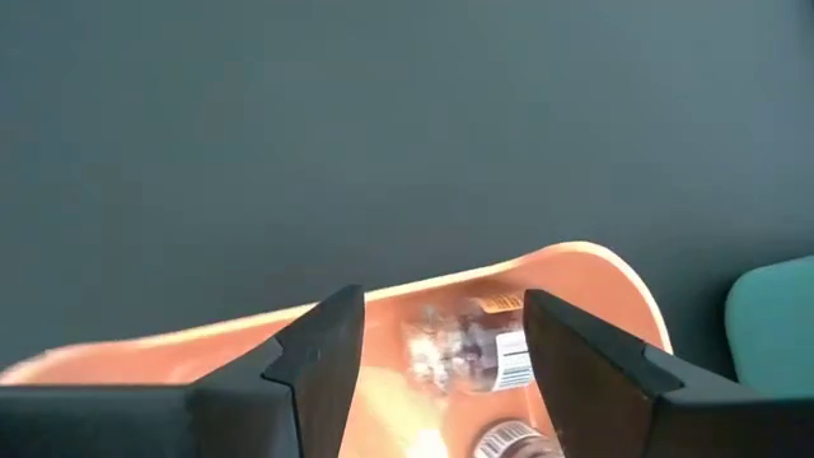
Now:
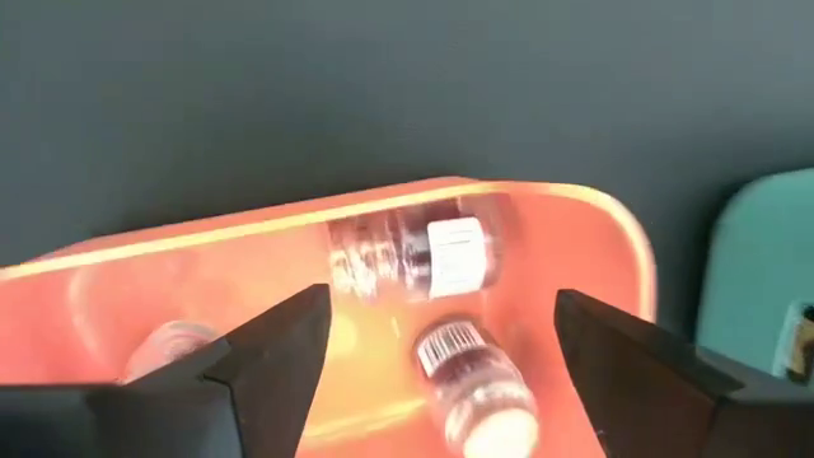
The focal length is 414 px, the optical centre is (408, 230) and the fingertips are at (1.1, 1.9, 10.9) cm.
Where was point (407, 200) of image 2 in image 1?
[461, 277]
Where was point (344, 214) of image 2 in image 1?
[412, 289]
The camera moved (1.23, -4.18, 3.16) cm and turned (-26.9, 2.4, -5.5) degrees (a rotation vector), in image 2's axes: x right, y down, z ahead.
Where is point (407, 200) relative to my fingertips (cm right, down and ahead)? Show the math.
Same point in image 1: (461, 277)
Lens distortion: small
With the camera's turn undone = (461, 277) rotated by (26.9, -2.4, 5.5) degrees = (451, 81)
Parallax in y = 81 - 200 = -119 px
Pixels from centre = 81 - 230 = -149 px
Depth = (focal length × move down - pixels from centre × move ahead) / parallax = (414 × (-4.18) - (-149) × 3.16) / (-119) = (-1730.52 - (-470.84)) / (-119) = -1259.68 / (-119) = 10.6 cm
Right of the camera = (x - centre x) × depth / focal length = (407 - 408) × 10.6 / 414 = 0.0 cm
Down from the camera = (y - centre y) × depth / focal length = (200 - 230) × 10.6 / 414 = -0.8 cm
From the fingertips = (right, down, depth) - fingertips = (0.0, -0.8, 10.6) - (1.1, 1.9, 10.9) = (-1.1, -2.7, -0.3) cm
Would closing now pinch that exact spot? no
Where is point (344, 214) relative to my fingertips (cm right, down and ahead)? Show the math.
Same point in image 1: (412, 289)
Lens distortion: small
With the camera's turn undone = (412, 289) rotated by (26.9, -2.4, 5.5) degrees = (398, 89)
Parallax in y = 89 - 214 = -125 px
Pixels from centre = 89 - 230 = -141 px
Depth = (focal length × move down - pixels from centre × move ahead) / parallax = (414 × (-4.18) - (-141) × 3.16) / (-125) = (-1730.52 - (-445.56)) / (-125) = -1284.96 / (-125) = 10.3 cm
Right of the camera = (x - centre x) × depth / focal length = (344 - 408) × 10.3 / 414 = -1.6 cm
Down from the camera = (y - centre y) × depth / focal length = (214 - 230) × 10.3 / 414 = -0.4 cm
From the fingertips = (right, down, depth) - fingertips = (-1.6, -0.4, 10.3) - (1.1, 1.9, 10.9) = (-2.7, -2.3, -0.6) cm
Would closing now pinch that exact spot? no
